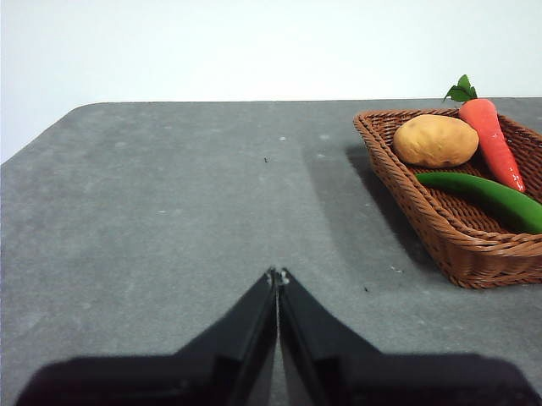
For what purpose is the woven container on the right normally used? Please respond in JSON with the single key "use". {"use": "holding or carrying items such as food"}
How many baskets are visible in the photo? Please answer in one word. One
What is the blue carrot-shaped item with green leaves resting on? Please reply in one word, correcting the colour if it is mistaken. Red
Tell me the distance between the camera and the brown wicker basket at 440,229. Looks like 27.6 cm.
